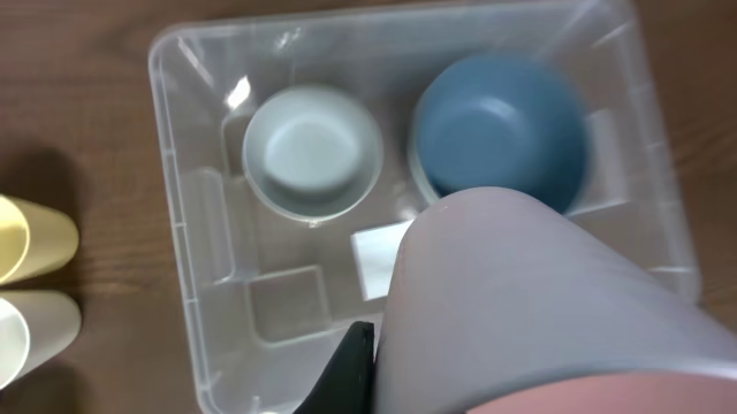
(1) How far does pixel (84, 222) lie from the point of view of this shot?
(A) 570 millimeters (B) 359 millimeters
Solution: (B)
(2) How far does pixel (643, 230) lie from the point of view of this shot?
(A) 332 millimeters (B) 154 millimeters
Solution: (A)
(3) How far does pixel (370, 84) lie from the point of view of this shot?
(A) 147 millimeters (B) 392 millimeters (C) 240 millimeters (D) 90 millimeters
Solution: (B)
